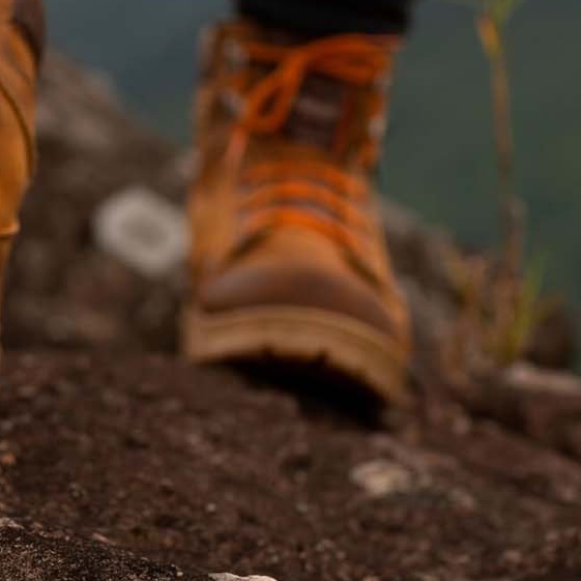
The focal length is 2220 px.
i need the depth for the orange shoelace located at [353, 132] Approx. 1.26m
